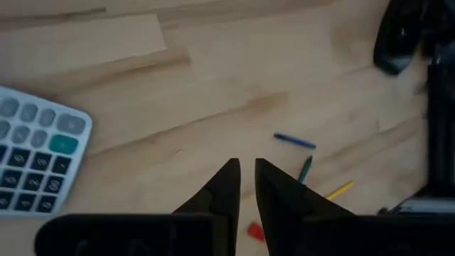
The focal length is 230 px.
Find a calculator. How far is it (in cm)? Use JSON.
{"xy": [45, 128], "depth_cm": 22.3}
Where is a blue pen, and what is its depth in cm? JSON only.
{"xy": [297, 141], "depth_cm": 38.0}
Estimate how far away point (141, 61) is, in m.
0.265
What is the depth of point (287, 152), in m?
0.378
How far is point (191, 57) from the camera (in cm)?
28.9
